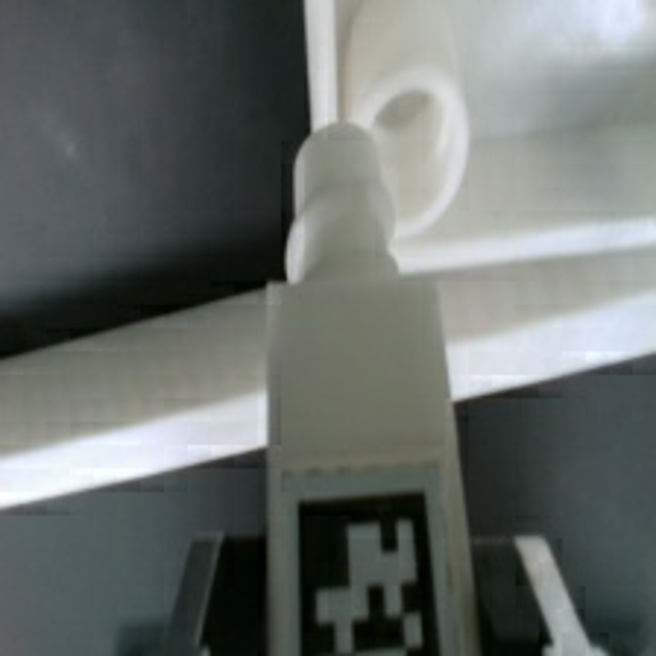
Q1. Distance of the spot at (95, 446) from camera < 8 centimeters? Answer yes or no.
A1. no

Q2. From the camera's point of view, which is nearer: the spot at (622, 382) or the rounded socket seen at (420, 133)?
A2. the rounded socket seen at (420, 133)

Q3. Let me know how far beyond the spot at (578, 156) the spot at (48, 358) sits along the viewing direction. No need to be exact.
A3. 5 centimeters

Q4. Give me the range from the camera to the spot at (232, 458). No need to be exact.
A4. 25 centimeters

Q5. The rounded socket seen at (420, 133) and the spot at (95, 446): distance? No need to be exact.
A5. 14 centimeters

